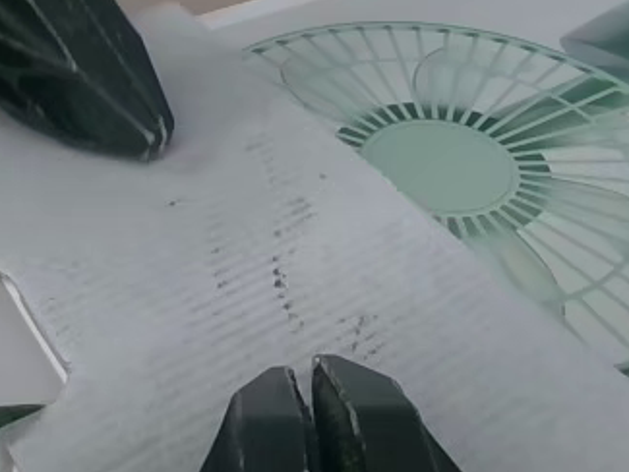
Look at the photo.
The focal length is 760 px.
Q: hey which is further back, the point at [515, 64] or the point at [146, 395]
A: The point at [515, 64], it's more distant.
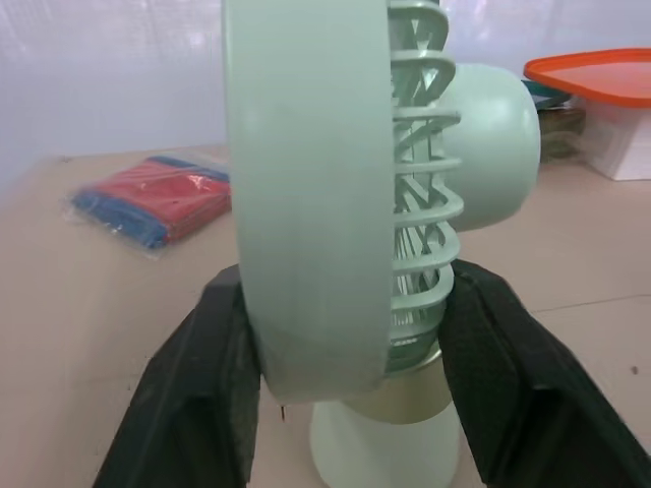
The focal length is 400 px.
Q: hey which is further back, the point at [299, 282] or the point at [148, 45]
A: The point at [148, 45], it's more distant.
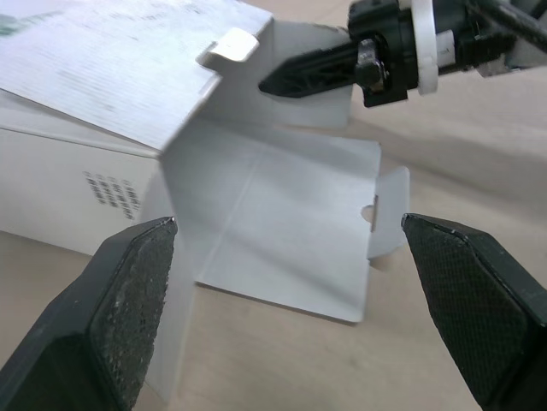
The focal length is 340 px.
Q: hey which is further back, the point at [485, 154] or the point at [208, 233]
A: The point at [485, 154], it's more distant.
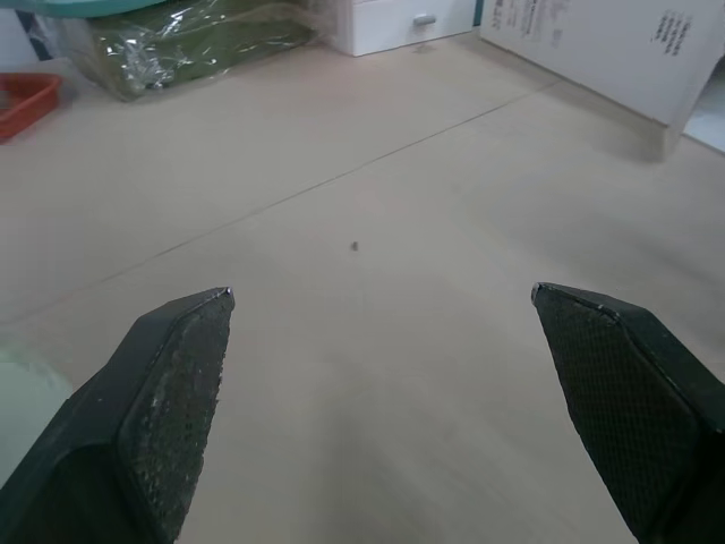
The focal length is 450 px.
Q: hey which is further back, the point at [654, 121] or the point at [663, 504]
A: The point at [654, 121], it's more distant.
